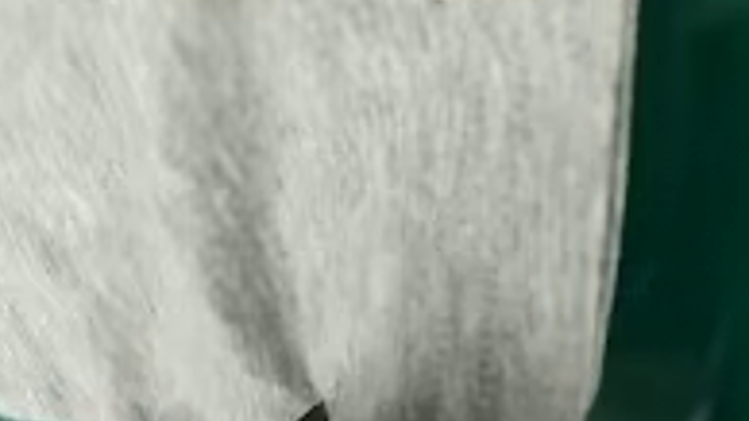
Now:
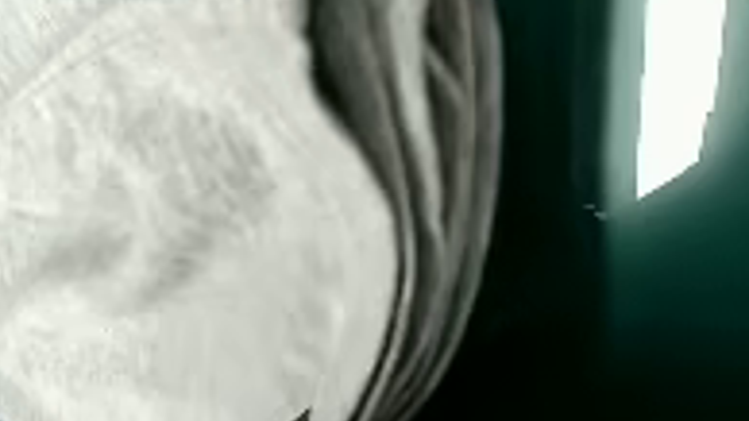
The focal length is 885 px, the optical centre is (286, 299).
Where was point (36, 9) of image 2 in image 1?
out of view
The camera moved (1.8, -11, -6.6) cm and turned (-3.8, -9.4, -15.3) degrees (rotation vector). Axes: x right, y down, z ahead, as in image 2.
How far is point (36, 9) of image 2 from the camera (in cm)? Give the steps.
Same point in image 1: out of view, so can't triangulate
Depth by eye ~ 20.6 cm
